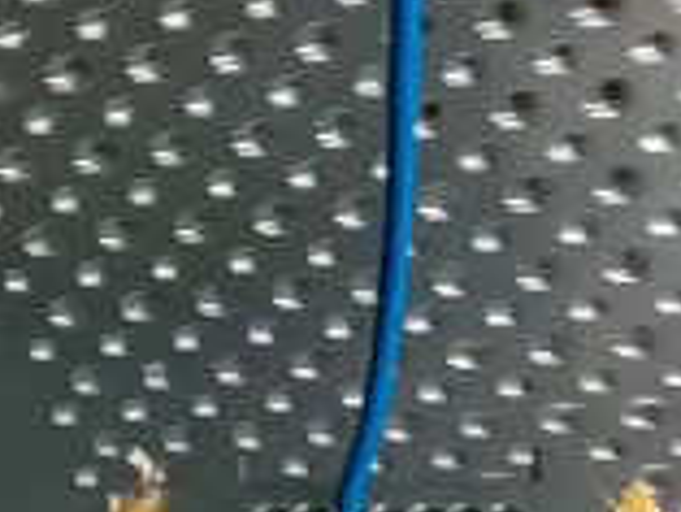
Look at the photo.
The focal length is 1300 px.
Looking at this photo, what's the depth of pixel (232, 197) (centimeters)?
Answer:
31.0
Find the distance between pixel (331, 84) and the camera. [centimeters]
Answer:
29.4
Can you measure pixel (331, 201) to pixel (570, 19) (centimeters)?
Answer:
6.8
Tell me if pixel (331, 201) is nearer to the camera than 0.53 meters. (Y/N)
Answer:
Y
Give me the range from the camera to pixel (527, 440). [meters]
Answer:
0.325
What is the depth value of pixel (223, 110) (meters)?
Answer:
0.301
